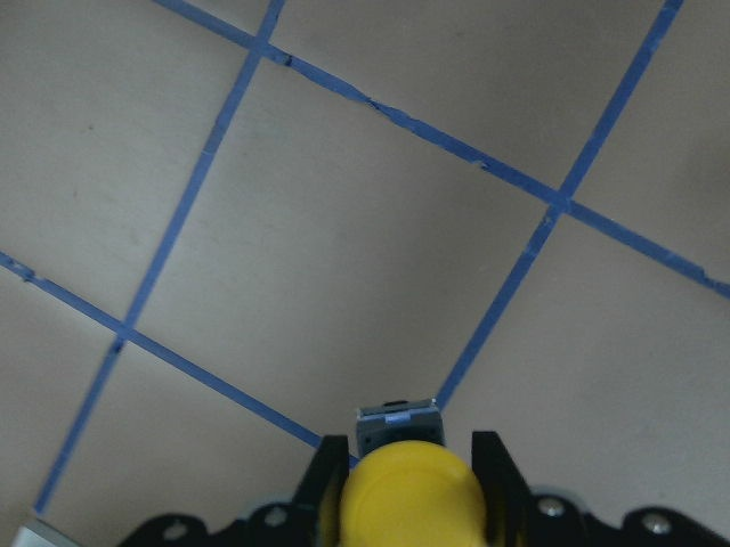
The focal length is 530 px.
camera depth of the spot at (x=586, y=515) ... 11.4 cm.
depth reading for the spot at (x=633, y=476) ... 37.7 cm.
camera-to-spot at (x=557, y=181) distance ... 35.9 cm.
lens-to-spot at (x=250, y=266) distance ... 40.1 cm.
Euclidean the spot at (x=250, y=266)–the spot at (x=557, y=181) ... 22.8 cm.
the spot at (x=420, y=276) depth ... 38.3 cm.
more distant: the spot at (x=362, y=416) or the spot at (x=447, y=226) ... The spot at (x=447, y=226).
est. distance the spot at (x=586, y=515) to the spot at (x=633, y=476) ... 31.4 cm.
